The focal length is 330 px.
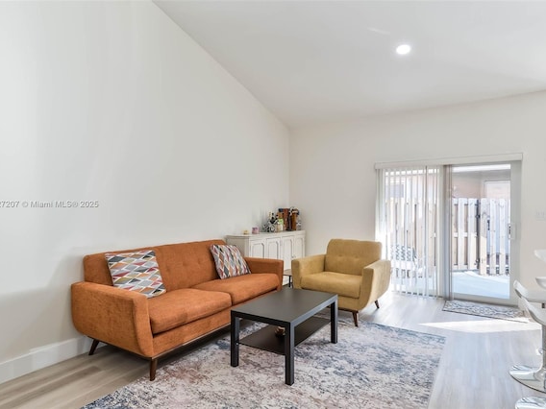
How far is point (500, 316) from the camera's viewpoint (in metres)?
3.72

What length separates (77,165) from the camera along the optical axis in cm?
296

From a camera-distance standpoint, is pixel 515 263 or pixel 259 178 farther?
pixel 259 178

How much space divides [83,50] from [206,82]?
154cm

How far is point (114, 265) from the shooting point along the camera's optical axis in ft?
9.66

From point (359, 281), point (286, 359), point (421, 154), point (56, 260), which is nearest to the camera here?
point (286, 359)

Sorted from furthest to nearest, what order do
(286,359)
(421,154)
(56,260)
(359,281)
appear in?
(421,154) > (359,281) > (56,260) > (286,359)

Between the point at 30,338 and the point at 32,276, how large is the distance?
0.49 metres

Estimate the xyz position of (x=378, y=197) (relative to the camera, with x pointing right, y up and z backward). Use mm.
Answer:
(1607, 111, -4974)

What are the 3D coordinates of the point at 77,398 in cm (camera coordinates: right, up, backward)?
(-130, -130, -223)

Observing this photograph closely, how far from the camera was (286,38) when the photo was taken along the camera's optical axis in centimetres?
371

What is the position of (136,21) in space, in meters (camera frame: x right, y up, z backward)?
(-1.41, 1.89, -3.45)

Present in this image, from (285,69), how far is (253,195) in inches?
72.9

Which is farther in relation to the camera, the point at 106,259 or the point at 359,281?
the point at 359,281

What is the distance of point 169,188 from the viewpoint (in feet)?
12.4

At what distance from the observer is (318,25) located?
3.41m

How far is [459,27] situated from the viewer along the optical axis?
3.08 m

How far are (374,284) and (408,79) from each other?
2.53 metres

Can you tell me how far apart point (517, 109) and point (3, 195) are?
5.33 meters

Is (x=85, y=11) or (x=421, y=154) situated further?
(x=421, y=154)

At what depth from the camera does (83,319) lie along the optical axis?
278 centimetres

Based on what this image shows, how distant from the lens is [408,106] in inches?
180

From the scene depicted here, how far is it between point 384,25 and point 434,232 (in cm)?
278
